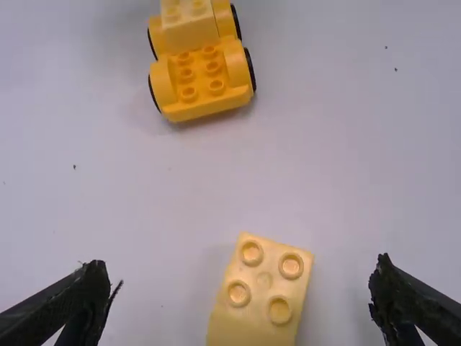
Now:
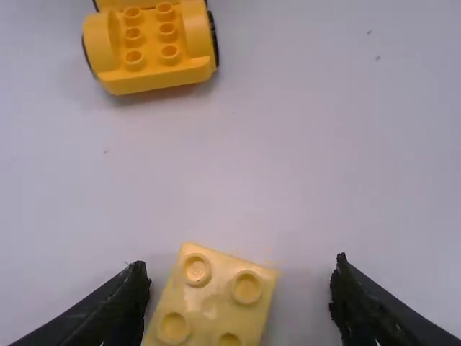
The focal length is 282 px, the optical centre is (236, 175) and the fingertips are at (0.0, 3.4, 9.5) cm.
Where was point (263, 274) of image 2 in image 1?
[303, 255]
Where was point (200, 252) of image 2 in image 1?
[253, 239]
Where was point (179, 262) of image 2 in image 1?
[238, 247]
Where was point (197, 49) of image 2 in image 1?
[237, 80]
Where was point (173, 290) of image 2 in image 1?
[234, 268]
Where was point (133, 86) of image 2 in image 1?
[189, 115]
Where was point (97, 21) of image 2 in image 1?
[160, 65]
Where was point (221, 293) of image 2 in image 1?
[271, 268]
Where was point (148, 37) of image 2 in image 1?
[198, 74]
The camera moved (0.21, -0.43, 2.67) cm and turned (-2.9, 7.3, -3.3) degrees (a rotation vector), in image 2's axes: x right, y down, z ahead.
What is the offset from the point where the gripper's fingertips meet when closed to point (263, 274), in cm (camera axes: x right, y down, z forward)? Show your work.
Match in image 1: (303, 255)
Lens distortion: small
Corrected for the turn = (303, 255) rotated by (2.9, -7.3, 3.3) degrees = (261, 241)
Shift in y = 241 - 274 = -33 px
Pixels from centre = 241 - 175 = 66 px
Depth = (focal length * move down - pixels from centre * move ahead) / shift = (282 * (-0.43) - 66 * 2.67) / (-33) = (-121.26 - 176.22) / (-33) = -297.48 / (-33) = 9.0 cm
Right of the camera = (x - centre x) * depth / focal length = (263 - 236) * 9.0 / 282 = 0.9 cm
Down from the camera = (y - centre y) * depth / focal length = (274 - 175) * 9.0 / 282 = 3.2 cm
From the fingertips = (right, down, depth) - fingertips = (0.9, 3.2, 9.0) - (0.0, 3.4, 9.5) = (0.9, -0.2, -0.5) cm
Would the fingertips close on that exact spot? yes
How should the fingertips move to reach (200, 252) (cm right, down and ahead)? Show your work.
Match in image 1: (253, 239)
Lens distortion: small
Corrected for the turn = (253, 239) rotated by (2.9, -7.3, 3.3) degrees = (214, 224)
Shift in y = 224 - 252 = -28 px
Pixels from centre = 224 - 175 = 49 px
Depth = (focal length * move down - pixels from centre * move ahead) / shift = (282 * (-0.43) - 49 * 2.67) / (-28) = (-121.26 - 130.83) / (-28) = -252.09 / (-28) = 9.0 cm
Right of the camera = (x - centre x) * depth / focal length = (200 - 236) * 9.0 / 282 = -1.1 cm
Down from the camera = (y - centre y) * depth / focal length = (252 - 175) * 9.0 / 282 = 2.5 cm
From the fingertips = (right, down, depth) - fingertips = (-1.1, 2.5, 9.0) - (0.0, 3.4, 9.5) = (-1.1, -0.9, -0.5) cm
Would the fingertips close on that exact spot? maybe
